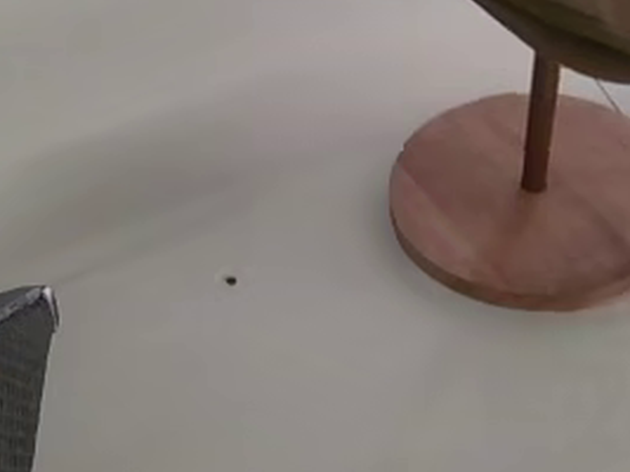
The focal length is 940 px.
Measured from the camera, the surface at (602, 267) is 43.2 cm away.
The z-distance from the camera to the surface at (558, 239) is 44.6 cm.
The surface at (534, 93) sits 43.0 cm from the camera.
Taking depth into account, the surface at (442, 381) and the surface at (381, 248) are 8.3 cm apart.
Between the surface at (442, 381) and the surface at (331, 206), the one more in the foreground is the surface at (442, 381).
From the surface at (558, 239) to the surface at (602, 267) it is 2.5 cm.
